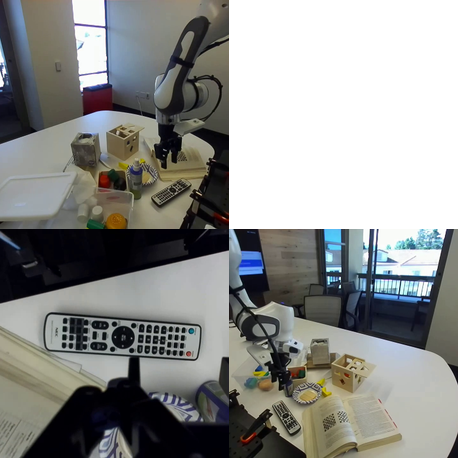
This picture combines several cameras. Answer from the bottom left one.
Quick one: is the whole remote located at <122, 336> under 0.09 meters wide? Yes or no?
Yes.
How long does the whole remote located at <122, 336> measure from end to end? No need to be exact. Reply in plain English.
Around 0.21 meters, longest side.
how far away is the whole remote located at <122, 336> from the camera in this shot
No need to be exact. Reply in plain English.
Its depth is about 0.31 meters.
